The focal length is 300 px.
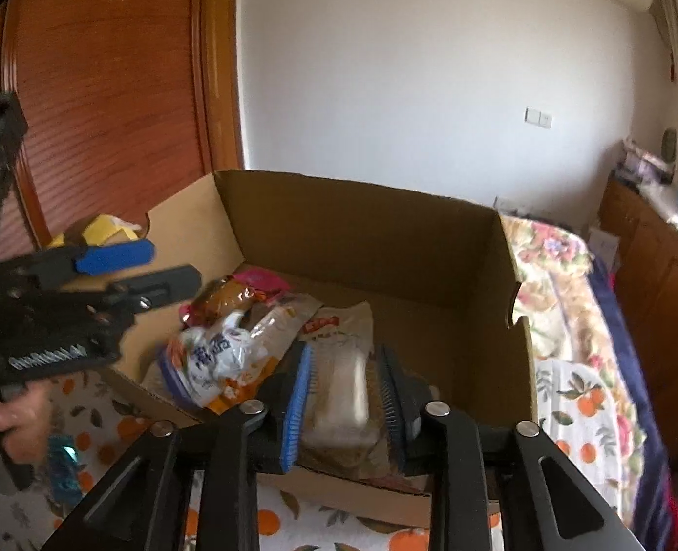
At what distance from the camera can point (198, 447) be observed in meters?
0.063

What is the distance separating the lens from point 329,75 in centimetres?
154.8

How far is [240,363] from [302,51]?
194.2cm

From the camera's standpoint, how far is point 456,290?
11.29 inches

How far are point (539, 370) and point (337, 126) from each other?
184.0 cm

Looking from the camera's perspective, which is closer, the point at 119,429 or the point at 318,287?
the point at 119,429

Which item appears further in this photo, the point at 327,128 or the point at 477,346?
the point at 327,128

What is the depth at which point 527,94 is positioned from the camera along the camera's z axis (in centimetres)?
122.1

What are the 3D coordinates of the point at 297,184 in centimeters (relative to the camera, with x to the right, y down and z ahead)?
(-4.0, -8.8, 28.3)

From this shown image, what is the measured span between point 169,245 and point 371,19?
70.05 inches

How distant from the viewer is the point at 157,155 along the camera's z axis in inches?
30.64

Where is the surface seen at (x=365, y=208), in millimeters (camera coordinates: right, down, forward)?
(24, -62, 273)

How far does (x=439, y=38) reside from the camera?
1.213 m

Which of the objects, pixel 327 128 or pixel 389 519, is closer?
pixel 389 519

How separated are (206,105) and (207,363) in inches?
41.27

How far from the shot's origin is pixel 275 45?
1.493 meters

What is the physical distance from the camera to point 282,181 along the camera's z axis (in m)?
0.286

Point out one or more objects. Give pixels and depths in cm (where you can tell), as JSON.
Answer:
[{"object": "bag", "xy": [214, 360], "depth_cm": 20.6}, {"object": "white snack packet", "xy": [341, 394]}, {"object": "orange-patterned cloth", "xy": [351, 550]}, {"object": "small blue-wrapped candy", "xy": [63, 462]}]
